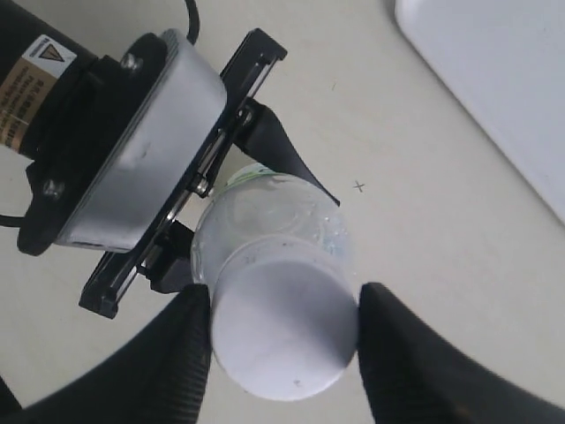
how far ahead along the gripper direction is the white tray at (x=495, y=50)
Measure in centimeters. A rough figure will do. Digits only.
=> 27
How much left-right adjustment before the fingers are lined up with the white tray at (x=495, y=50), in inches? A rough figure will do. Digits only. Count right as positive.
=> 7
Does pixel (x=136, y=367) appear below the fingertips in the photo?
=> yes
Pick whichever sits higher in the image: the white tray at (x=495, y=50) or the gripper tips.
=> the white tray at (x=495, y=50)
